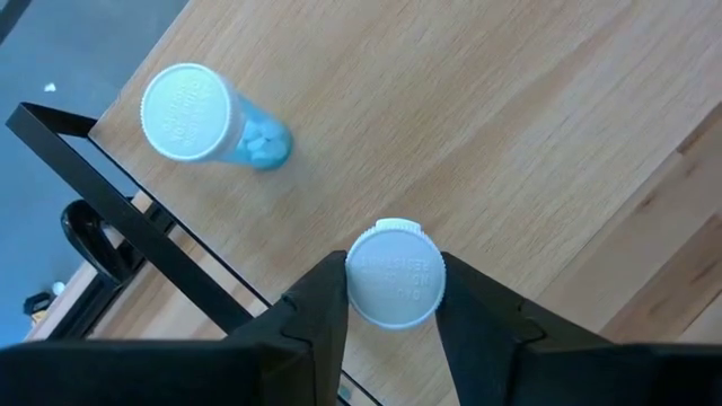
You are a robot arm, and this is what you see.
Operator: Less than 0.2 m from the camera: is that where the medicine bottle at <394, 274> is? Answer yes or no.
Robot: Yes.
Operator: Less than 0.05 m from the camera: is that where the blue bottle at <209, 116> is? Answer yes or no.
Robot: No.
Operator: Less than 0.08 m from the camera: is that where the point at <165, 173> is? Answer yes or no.
Robot: No.
Operator: Less than 0.4 m from the camera: is that where the point at <686, 227> is? Answer yes or no.
Robot: Yes.
Operator: Less than 0.2 m from the camera: is that where the point at <639, 208> is? Answer yes or no.
Robot: No.
Operator: Less than 0.2 m from the camera: is that where the point at <190, 270> is? Answer yes or no.
Robot: Yes.
Operator: Estimate the distance from the camera to the point at <624, 76>.
Robot: About 0.139 m.
Operator: what is distance of the point at <93, 205> to the camera
Robot: About 0.131 m.
